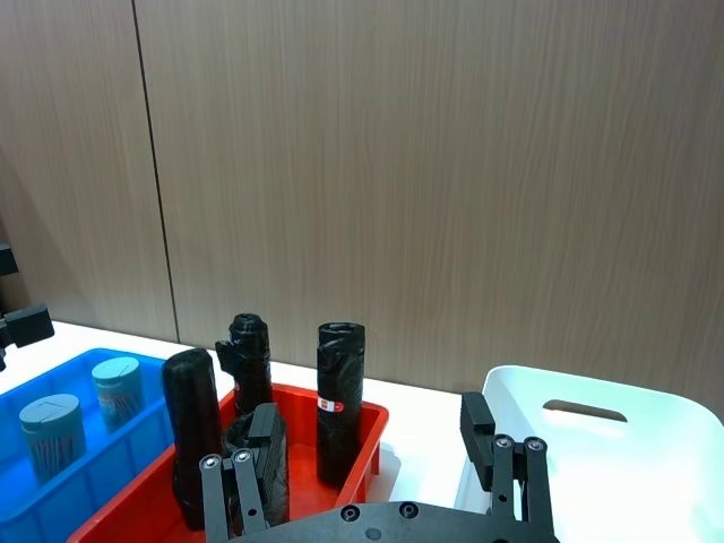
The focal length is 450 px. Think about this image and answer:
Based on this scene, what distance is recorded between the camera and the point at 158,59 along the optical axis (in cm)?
60.3

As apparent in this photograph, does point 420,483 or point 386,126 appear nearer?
point 420,483

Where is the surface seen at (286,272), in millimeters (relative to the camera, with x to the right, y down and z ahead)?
(-105, 0, 644)

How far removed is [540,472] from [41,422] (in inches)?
18.11

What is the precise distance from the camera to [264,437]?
0.471 ft

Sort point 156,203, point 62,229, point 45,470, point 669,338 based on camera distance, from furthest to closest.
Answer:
point 62,229 > point 156,203 > point 669,338 > point 45,470

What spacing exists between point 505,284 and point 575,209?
4.66 inches

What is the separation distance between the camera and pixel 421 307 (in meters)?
0.60

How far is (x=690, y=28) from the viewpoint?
1.380ft

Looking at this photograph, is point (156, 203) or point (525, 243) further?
point (156, 203)

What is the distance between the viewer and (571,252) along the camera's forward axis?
1.695 feet

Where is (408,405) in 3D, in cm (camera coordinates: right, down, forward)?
(6.6, 17.8, 59.5)

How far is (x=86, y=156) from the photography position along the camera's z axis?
68.7cm

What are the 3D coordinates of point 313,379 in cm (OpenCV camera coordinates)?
(-6.7, 15.7, 65.4)

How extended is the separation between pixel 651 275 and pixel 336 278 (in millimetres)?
381

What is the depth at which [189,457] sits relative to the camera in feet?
1.23

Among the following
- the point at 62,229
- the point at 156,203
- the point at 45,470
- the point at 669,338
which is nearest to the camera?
the point at 45,470

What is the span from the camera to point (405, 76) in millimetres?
515

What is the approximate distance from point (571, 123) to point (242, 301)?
0.50 metres

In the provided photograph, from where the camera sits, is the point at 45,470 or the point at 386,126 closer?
the point at 45,470

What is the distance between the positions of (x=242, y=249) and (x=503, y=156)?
381 millimetres

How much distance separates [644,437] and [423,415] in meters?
0.24

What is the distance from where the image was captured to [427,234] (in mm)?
564
